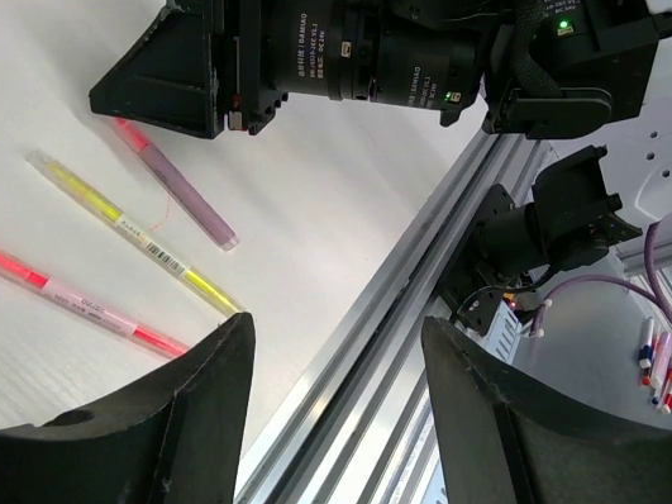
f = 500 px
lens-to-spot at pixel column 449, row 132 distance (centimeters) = 55.9
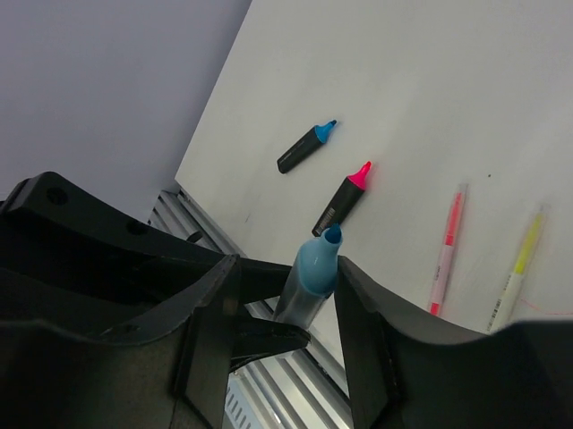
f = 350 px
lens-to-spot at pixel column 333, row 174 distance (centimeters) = 40.1
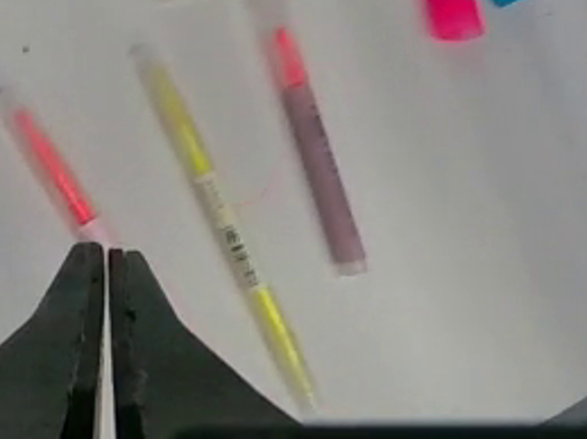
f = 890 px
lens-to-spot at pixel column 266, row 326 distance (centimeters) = 34.2
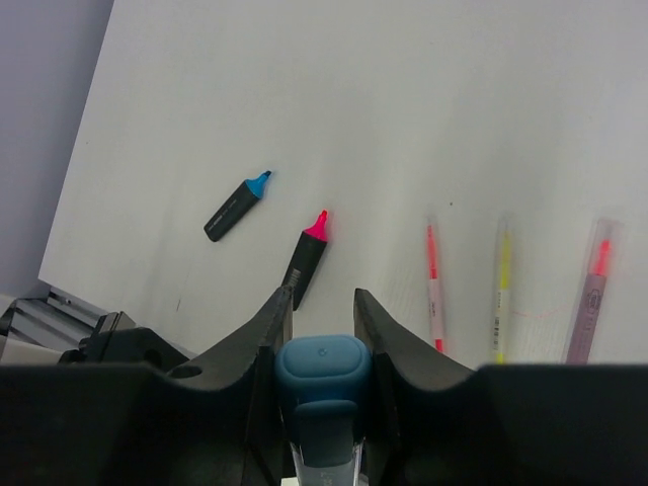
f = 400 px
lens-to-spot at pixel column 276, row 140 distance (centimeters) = 41.8
